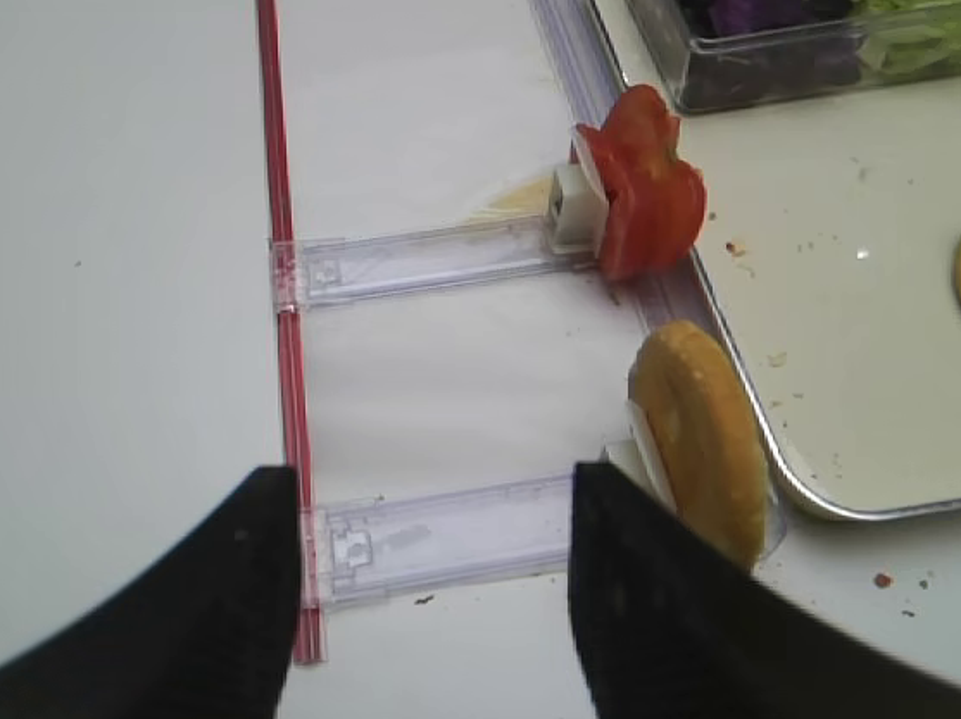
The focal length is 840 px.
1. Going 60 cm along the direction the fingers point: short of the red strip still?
no
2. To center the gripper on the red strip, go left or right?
left
